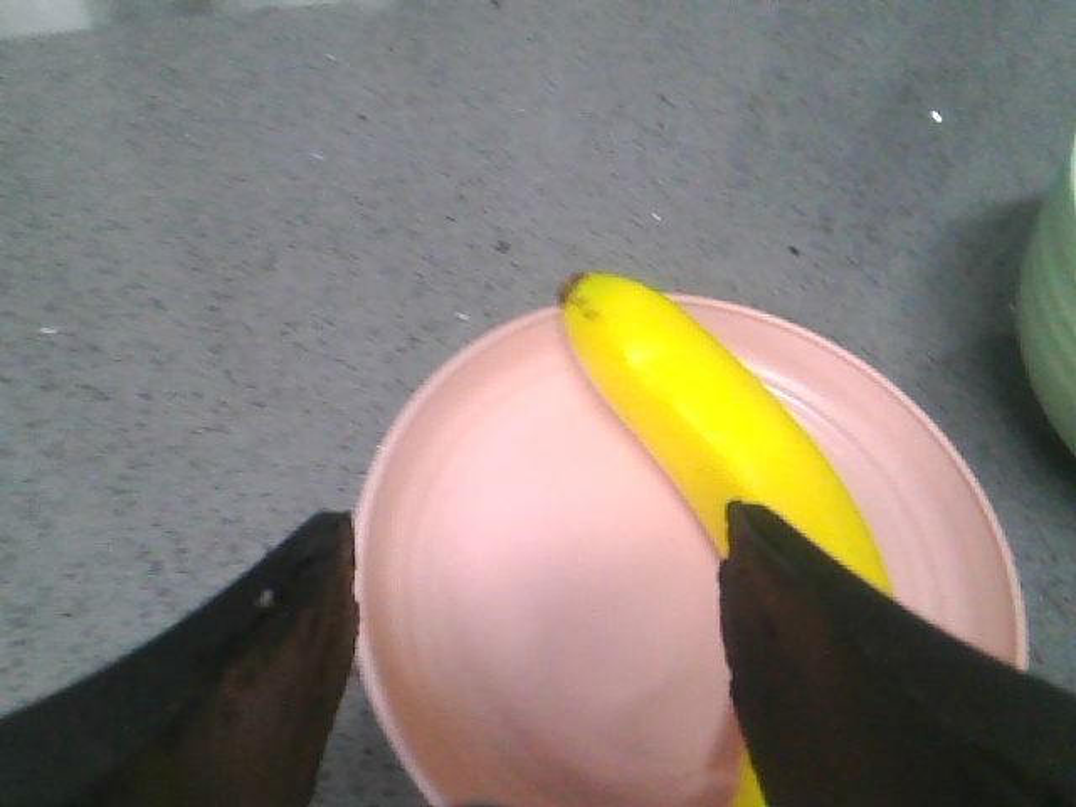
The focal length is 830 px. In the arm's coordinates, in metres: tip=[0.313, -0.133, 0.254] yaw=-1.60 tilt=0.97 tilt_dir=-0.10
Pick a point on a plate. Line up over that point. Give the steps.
Plate: pixel (543, 656)
Going straight down, the gripper lands at: (470, 768)
Error right in the image ≈ 0.021 m
Error up in the image ≈ 0.034 m
Image right, in the arm's axes = (cos(yaw), sin(yaw)) = (cos(-1.60), sin(-1.60)) = (-0.029, -1.000)
Image up, in the arm's axes = (-sin(yaw), cos(yaw)) = (1.000, -0.029)
Move = error right * image right + error up * image up = 0.021 * (-0.029, -1.000) + 0.034 * (1.000, -0.029) = (0.033, -0.022) m
Goal = tip + move = (0.313, -0.133) + (0.033, -0.022) = (0.346, -0.155) m
Length of the move = sqrt(0.033^2 + (-0.022)^2) = 0.040 m
Lined up before the move (within 0.02 m)? 0.040 >= 0.02, so no
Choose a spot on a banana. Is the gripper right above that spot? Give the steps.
Banana: pixel (712, 424)
Going straight down, the gripper lands at: (470, 768)
Error right in the image ≈ 0.062 m
Error up in the image ≈ 0.088 m
Image right, in the arm's axes = (cos(yaw), sin(yaw)) = (cos(-1.60), sin(-1.60)) = (-0.029, -1.000)
Image up, in the arm's axes = (-sin(yaw), cos(yaw)) = (1.000, -0.029)
Move = error right * image right + error up * image up = 0.062 * (-0.029, -1.000) + 0.088 * (1.000, -0.029) = (0.086, -0.065) m
Goal = tip + move = (0.313, -0.133) + (0.086, -0.065) = (0.399, -0.198) m
Length of the move = sqrt(0.086^2 + (-0.065)^2) = 0.108 m
Lined up (within 0.02 m)? 0.108 >= 0.02, so no
